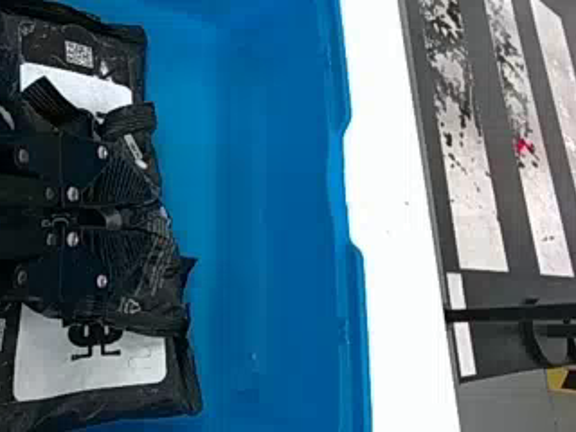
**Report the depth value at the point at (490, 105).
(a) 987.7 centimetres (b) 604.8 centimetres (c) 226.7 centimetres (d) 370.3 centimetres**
c

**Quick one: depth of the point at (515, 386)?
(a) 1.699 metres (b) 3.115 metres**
a

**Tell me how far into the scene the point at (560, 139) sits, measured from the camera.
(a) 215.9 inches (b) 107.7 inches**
b

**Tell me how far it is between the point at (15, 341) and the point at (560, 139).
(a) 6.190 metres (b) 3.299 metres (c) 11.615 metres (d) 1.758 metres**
b

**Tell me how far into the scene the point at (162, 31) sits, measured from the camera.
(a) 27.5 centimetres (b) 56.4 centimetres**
a

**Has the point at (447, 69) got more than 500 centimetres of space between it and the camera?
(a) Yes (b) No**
b

